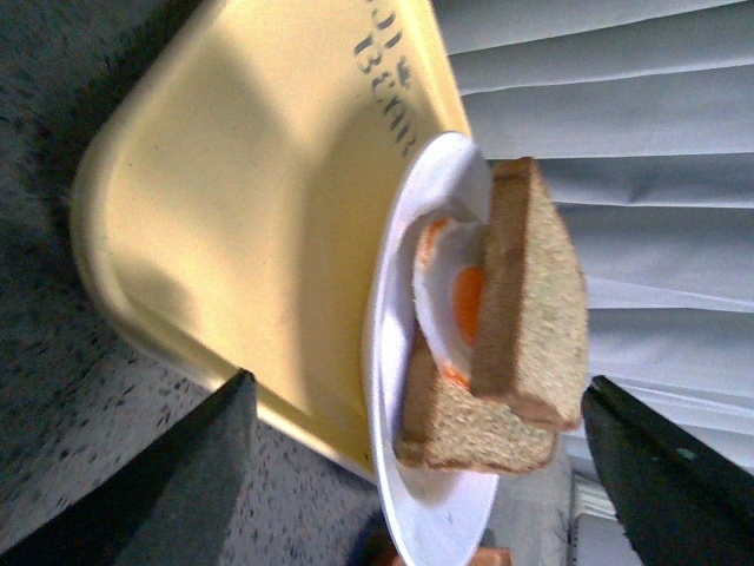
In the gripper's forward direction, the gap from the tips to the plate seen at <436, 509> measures 6.3 cm.
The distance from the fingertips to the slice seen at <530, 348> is 11.7 cm.
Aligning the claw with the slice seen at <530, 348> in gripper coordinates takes 5.8 cm right and 5.5 cm down.
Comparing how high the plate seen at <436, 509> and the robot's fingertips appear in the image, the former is lower.
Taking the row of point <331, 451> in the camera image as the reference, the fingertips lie above it.
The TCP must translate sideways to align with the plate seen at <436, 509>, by 2.0 cm right.
